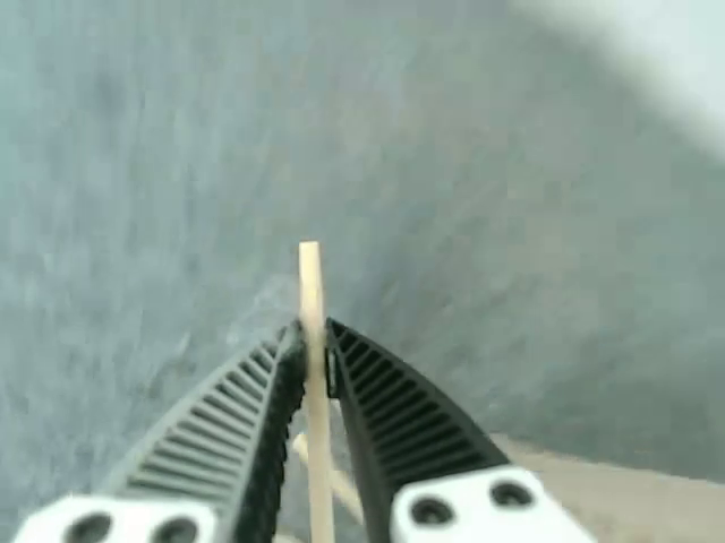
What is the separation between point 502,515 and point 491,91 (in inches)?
10.71

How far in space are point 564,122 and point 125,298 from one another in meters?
0.258

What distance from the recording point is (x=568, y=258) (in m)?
0.289

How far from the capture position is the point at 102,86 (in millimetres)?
244

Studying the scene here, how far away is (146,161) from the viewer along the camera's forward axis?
0.792 feet

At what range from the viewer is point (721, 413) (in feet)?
0.951

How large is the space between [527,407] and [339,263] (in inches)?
4.84

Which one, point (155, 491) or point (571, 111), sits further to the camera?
point (571, 111)

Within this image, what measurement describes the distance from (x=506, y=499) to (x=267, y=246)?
18.8 centimetres

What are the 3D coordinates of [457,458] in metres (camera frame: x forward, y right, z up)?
(0.084, 0.016, -0.030)

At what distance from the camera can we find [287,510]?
0.740ft

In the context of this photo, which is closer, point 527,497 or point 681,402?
point 527,497

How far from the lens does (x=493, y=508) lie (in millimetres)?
73

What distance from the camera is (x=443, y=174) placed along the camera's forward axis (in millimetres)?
280

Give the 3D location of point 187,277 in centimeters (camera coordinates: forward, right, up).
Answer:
(23.5, -7.9, -0.1)

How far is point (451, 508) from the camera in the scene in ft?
0.239

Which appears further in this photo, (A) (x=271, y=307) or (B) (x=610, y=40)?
(B) (x=610, y=40)

